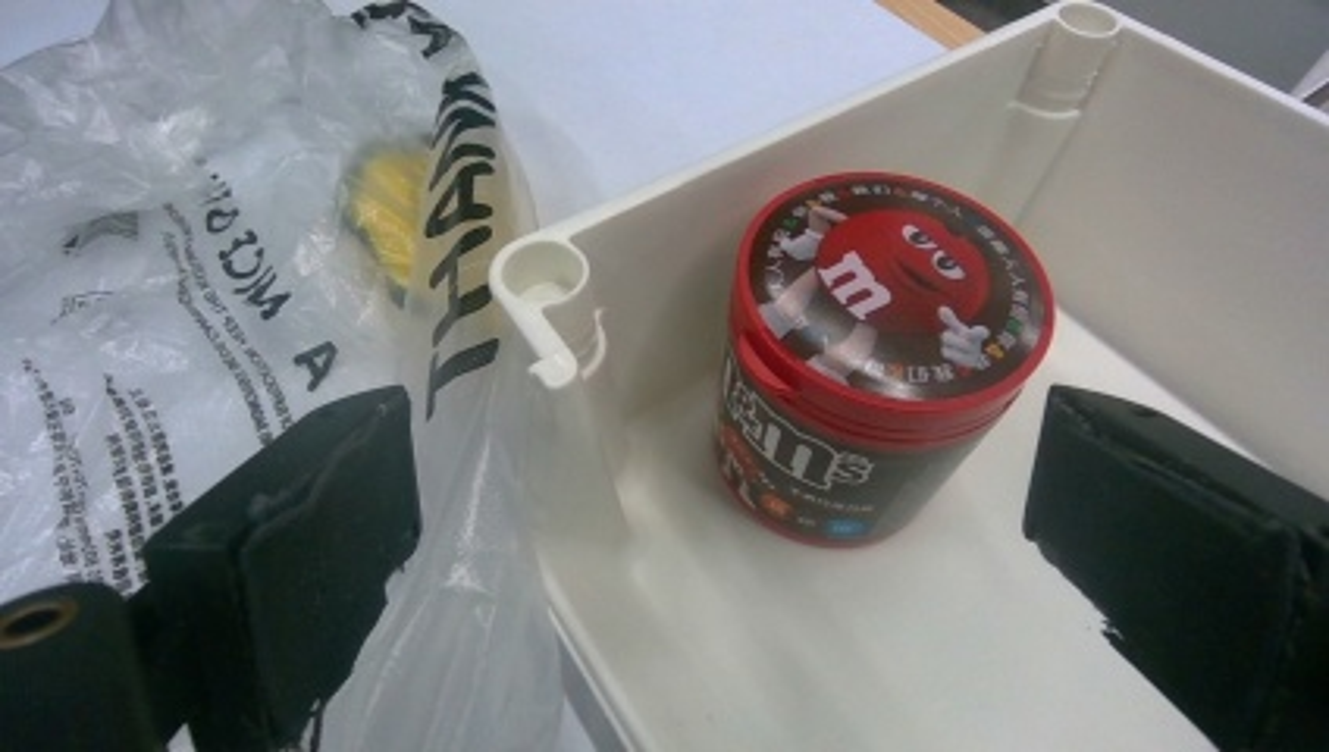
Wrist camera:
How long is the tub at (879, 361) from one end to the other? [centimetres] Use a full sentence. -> Measured along its longest side, the tub at (879, 361) is about 9.0 cm.
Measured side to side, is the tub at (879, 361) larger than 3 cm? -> yes
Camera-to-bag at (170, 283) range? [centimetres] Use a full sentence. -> The distance between the lens and the bag at (170, 283) is 21.0 cm.
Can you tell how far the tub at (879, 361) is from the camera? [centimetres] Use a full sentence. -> The depth of the tub at (879, 361) is 12.6 cm.
